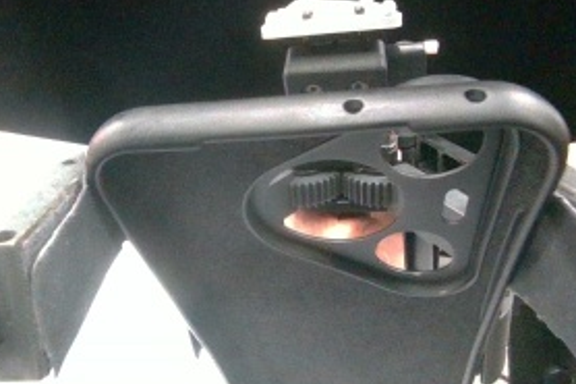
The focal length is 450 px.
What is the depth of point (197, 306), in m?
0.091
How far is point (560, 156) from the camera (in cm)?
6.8
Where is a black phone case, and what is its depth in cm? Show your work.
Position in the image: (311, 318)
Endpoints: (143, 257), (529, 230)
Span in pixels = sqrt((529 - 143)^2 + (257 - 230)^2) = 387 px
Physical span ≈ 6.9 cm
Depth = focal length * physical span / span in pixels = 450 * 6.9 / 387 = 8.0 cm
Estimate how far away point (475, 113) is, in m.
0.069
